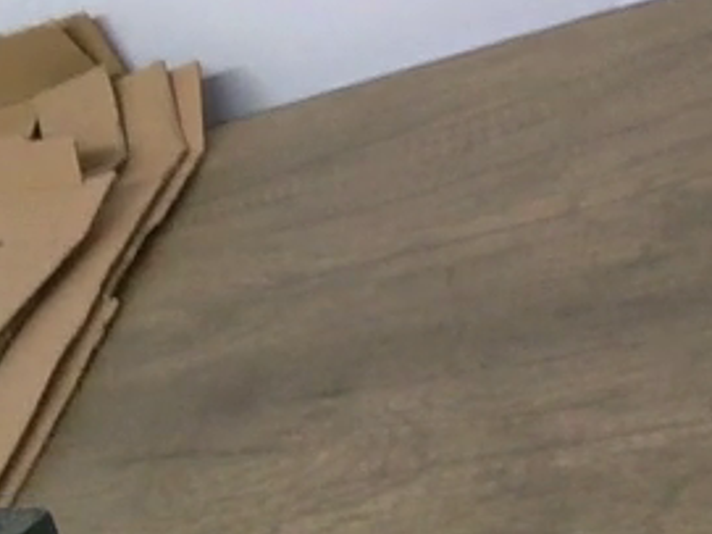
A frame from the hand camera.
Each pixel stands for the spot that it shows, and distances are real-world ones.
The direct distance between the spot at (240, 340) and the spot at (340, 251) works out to 0.06 meters.
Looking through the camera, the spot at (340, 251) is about 0.47 meters away.
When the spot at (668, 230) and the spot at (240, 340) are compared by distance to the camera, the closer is the spot at (668, 230).
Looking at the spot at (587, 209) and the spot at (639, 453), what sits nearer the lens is the spot at (639, 453).
